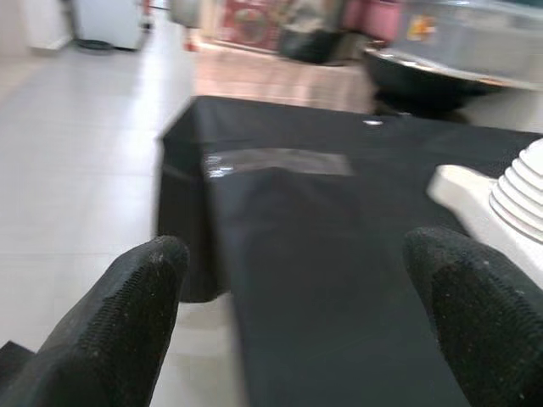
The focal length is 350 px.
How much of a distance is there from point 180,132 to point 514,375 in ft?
2.009

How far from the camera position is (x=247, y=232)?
1.079ft

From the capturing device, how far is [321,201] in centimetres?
39.2

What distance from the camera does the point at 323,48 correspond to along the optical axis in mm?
977

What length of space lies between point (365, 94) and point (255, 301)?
3.058ft

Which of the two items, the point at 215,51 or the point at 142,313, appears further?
the point at 215,51

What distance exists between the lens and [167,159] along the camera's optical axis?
2.137 feet

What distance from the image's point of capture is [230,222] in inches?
13.21

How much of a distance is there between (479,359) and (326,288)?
22.4cm

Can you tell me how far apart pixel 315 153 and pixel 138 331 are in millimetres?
436

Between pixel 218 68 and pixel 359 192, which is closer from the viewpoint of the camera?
pixel 359 192

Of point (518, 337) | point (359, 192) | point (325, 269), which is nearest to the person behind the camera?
point (518, 337)

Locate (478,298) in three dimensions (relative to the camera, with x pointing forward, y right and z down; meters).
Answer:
(0.070, 0.041, 0.019)

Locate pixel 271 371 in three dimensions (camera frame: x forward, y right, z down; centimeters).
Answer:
(22.1, -0.2, 10.7)

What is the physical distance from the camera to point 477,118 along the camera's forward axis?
88.0 cm

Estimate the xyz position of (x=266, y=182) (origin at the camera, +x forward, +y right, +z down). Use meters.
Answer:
(0.409, -0.010, -0.025)

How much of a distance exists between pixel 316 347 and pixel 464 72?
715 mm

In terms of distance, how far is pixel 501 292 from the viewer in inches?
2.60

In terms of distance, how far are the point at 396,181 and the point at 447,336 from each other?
15.63 inches

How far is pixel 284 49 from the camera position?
0.946m

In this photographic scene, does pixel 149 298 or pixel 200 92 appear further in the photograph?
pixel 200 92

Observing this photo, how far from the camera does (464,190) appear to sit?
0.393 m

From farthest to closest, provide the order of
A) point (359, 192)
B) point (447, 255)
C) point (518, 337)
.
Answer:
point (359, 192), point (447, 255), point (518, 337)
